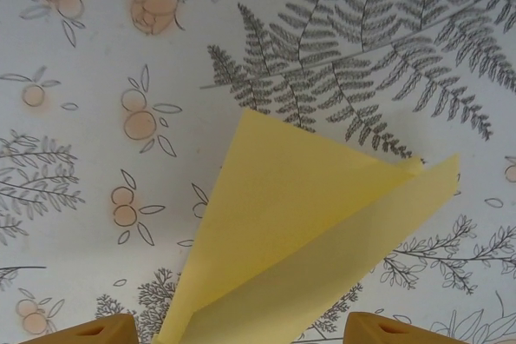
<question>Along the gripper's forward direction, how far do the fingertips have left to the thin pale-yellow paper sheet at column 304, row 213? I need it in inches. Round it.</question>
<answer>About 2 inches along the axis.</answer>
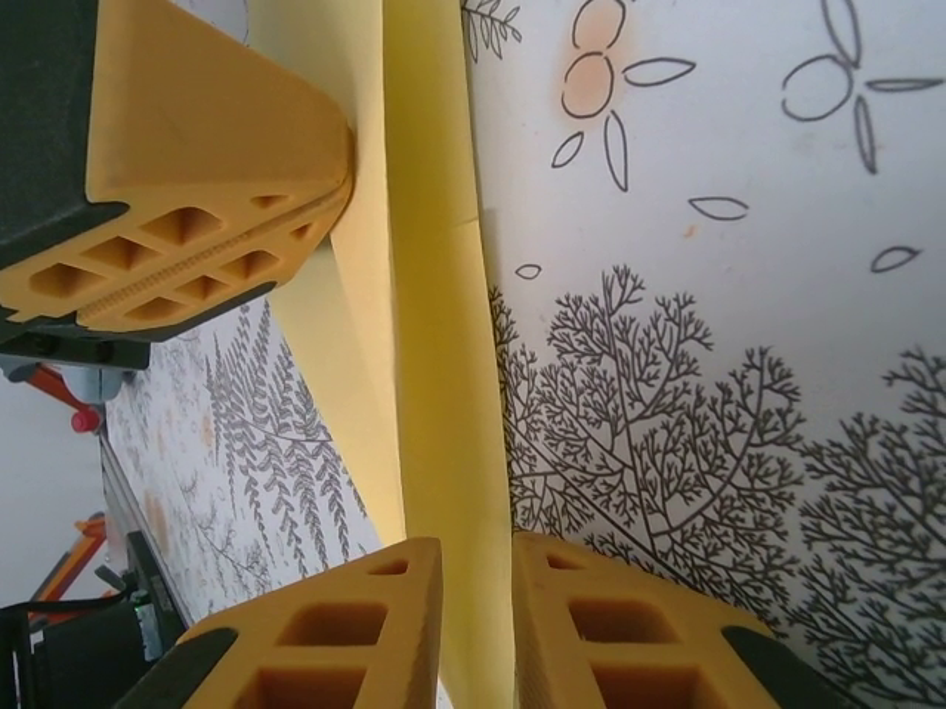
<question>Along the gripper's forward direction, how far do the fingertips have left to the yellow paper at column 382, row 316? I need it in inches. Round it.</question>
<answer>About 1 inch along the axis.</answer>
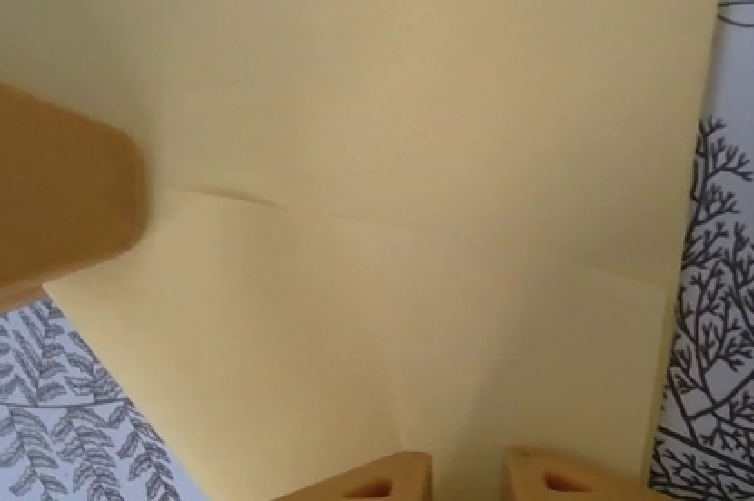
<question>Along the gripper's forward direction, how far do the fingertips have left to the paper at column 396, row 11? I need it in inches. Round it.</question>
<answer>About 1 inch along the axis.</answer>
